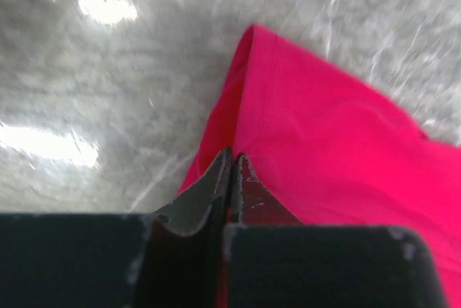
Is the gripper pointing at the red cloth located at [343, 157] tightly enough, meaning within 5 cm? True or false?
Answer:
false
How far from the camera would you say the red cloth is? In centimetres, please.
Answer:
20.9 cm
